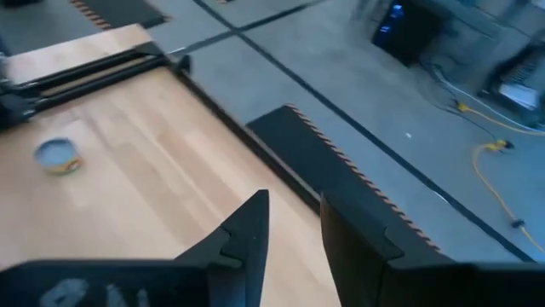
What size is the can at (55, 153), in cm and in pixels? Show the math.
Real size ≈ 7.2 cm
Opposite edges: (49, 140), (66, 174)
Size in the image = √((66 − 49)² + (174 − 140)²) = 38 px
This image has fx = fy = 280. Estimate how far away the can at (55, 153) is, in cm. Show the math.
Depth = focal length × real size ÷ size in the image = 280 × 7.2 ÷ 38 = 53.1 cm
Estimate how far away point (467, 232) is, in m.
1.71
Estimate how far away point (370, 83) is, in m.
2.35
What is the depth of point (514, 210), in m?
1.89
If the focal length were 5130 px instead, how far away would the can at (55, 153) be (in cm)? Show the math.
Depth = focal length × real size ÷ size in the image = 5130 × 7.2 ÷ 38 = 972.0 cm
